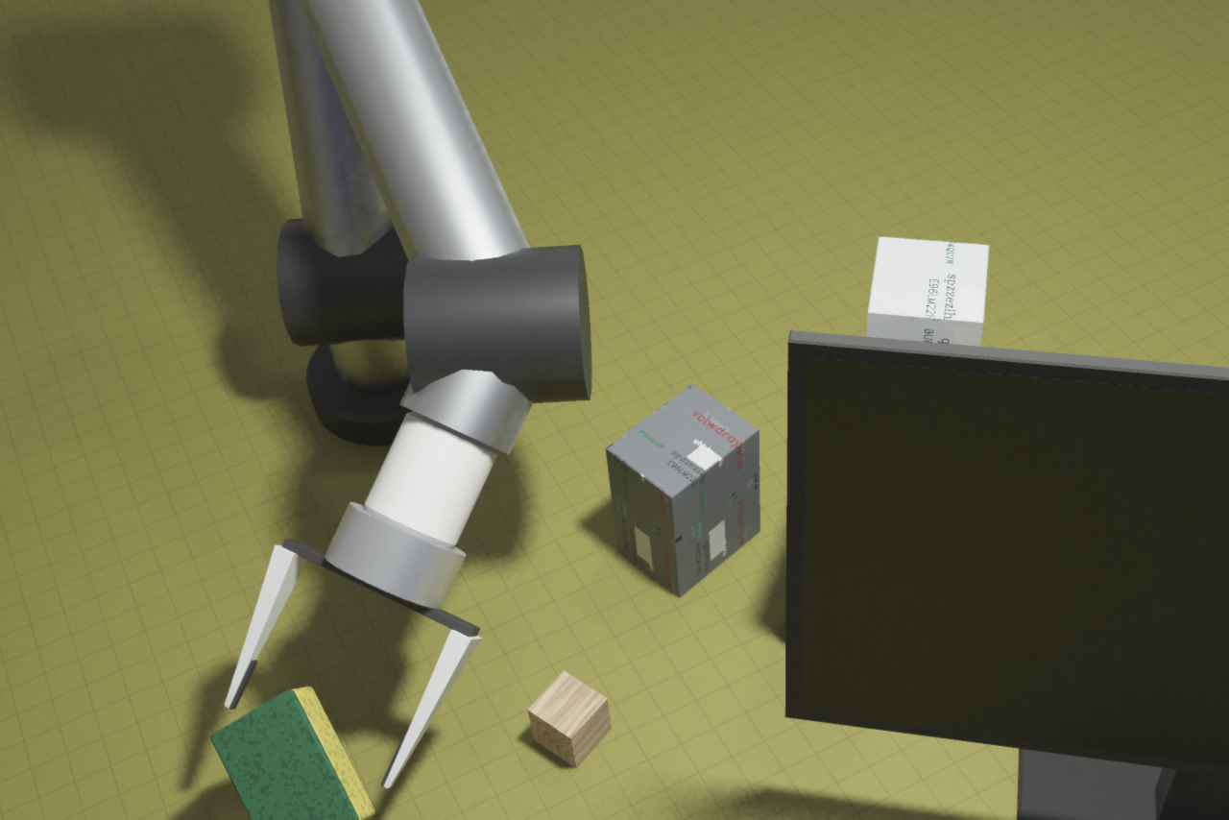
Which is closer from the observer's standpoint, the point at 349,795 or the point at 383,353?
the point at 349,795

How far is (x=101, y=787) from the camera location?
103.4 cm

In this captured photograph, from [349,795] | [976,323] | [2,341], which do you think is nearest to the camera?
[349,795]

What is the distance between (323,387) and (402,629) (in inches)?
9.06

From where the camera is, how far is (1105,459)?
711mm

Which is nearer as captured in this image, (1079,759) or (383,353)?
(1079,759)

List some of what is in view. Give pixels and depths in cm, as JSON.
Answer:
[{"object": "cube", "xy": [569, 718], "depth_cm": 100.0}]

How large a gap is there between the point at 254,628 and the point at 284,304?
11.20 inches

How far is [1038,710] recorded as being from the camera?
0.87 m

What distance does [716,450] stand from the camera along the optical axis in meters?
1.05

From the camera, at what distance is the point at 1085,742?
0.88 m

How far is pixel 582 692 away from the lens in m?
1.01

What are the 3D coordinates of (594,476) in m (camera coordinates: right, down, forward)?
(-0.015, 0.051, 1.190)

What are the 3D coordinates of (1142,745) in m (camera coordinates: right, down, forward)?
(0.298, 0.190, 0.872)

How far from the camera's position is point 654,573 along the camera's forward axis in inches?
43.82

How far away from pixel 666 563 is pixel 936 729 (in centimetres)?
25.1

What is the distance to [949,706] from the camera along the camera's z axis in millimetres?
882
